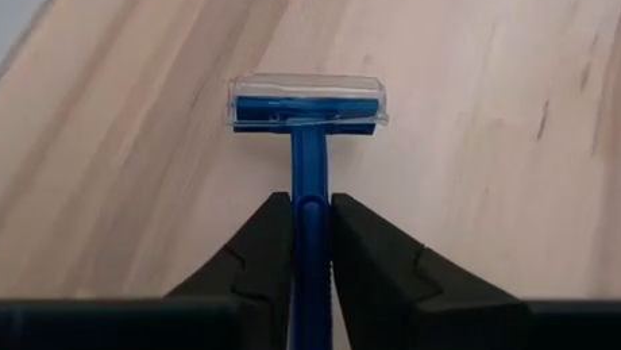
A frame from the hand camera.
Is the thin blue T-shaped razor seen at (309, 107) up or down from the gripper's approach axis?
In the gripper's own frame, the vertical direction toward the thin blue T-shaped razor seen at (309, 107) is up.
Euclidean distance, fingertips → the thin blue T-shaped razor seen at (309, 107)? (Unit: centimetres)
Measured from the fingertips, the thin blue T-shaped razor seen at (309, 107) is 2.8 cm away.
